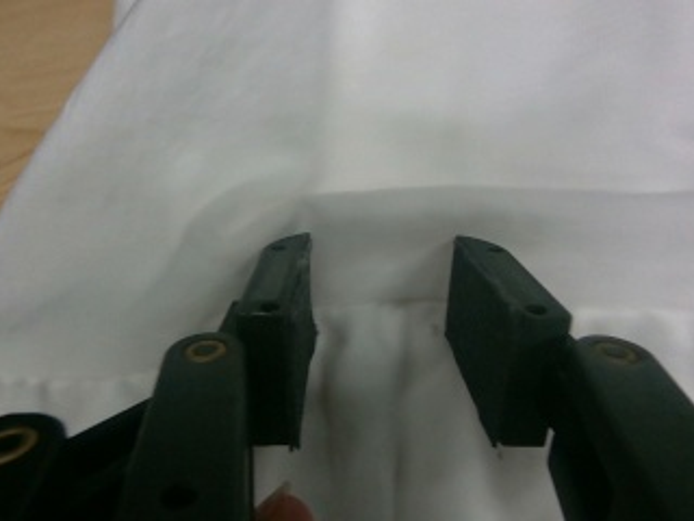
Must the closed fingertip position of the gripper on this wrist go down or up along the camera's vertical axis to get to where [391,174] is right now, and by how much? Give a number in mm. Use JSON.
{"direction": "up", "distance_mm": 30}

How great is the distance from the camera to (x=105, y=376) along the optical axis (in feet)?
0.342

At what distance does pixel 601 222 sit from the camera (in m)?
0.110

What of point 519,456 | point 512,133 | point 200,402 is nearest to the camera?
point 200,402

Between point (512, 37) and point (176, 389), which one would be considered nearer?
point (176, 389)

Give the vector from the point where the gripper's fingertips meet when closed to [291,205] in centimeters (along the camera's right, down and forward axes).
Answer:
(-2.1, -2.2, 0.5)

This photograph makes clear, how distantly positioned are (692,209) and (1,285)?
163mm

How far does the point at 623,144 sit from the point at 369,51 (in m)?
0.075

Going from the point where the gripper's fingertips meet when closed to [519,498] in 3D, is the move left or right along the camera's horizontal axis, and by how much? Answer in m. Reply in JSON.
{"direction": "right", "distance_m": 0.025}

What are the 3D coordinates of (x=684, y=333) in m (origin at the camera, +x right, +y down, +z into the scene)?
(0.071, 0.015, 0.100)

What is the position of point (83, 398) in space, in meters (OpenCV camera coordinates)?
(-0.056, 0.029, 0.099)

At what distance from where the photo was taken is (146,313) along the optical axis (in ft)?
0.361

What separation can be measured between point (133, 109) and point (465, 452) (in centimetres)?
12.8

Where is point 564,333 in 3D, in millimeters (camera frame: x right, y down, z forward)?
(34, 11, 74)

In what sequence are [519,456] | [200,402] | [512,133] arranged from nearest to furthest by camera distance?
[200,402], [519,456], [512,133]

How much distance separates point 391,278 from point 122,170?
0.080 metres

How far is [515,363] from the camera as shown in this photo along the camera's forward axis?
0.075 metres

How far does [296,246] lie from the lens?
0.340 ft

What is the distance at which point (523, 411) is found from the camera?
0.253 ft

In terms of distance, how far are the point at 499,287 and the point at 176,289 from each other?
7.4 cm

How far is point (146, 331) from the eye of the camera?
108 mm

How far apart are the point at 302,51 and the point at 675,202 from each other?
0.356 feet

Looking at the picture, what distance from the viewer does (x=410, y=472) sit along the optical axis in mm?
91

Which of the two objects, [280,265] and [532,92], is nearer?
[280,265]

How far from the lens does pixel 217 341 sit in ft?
0.240

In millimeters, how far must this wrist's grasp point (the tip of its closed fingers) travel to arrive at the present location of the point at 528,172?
48

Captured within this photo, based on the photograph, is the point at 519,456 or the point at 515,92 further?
the point at 515,92
